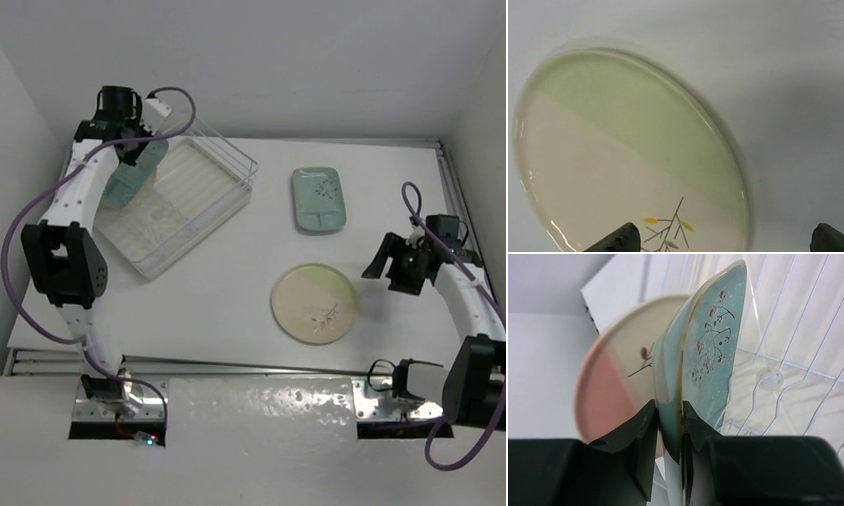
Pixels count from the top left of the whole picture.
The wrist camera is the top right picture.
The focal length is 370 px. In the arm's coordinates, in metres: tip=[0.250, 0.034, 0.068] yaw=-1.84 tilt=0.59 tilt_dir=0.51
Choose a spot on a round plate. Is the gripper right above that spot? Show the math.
Round plate: at (626, 168)
Where the gripper would land: (786, 160)
Offset right in the image ≈ -0.119 m
Offset up in the image ≈ -0.024 m
Image right, in the arm's axes = (cos(yaw), sin(yaw)) = (cos(-1.84), sin(-1.84)) = (-0.266, -0.964)
Image up, in the arm's axes = (-sin(yaw), cos(yaw)) = (0.964, -0.266)
Move = offset right × image right + offset up × image up = -0.119 × (-0.266, -0.964) + (-0.024) × (0.964, -0.266) = (0.009, 0.121) m
Goal = tip + move = (0.250, 0.034) + (0.009, 0.121) = (0.259, 0.155) m
Length of the move = √(0.009² + 0.121²) = 0.121 m
Lined up (within 0.02 m)? 0.121 ≥ 0.02, so no
